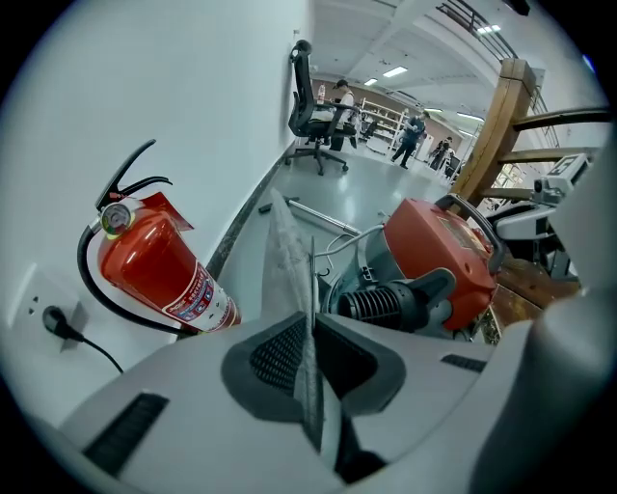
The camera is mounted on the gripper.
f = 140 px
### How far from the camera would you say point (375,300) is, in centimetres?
Point (375,300) sits about 12.8 cm away.

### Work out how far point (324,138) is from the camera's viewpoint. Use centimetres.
About 125.1 cm.

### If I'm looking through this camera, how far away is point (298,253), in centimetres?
Somewhere near 13.5 cm.

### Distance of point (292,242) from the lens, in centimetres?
The camera is 14.1 cm from point (292,242).

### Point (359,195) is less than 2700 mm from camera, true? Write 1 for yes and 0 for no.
1

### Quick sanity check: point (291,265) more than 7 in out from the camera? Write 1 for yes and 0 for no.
0

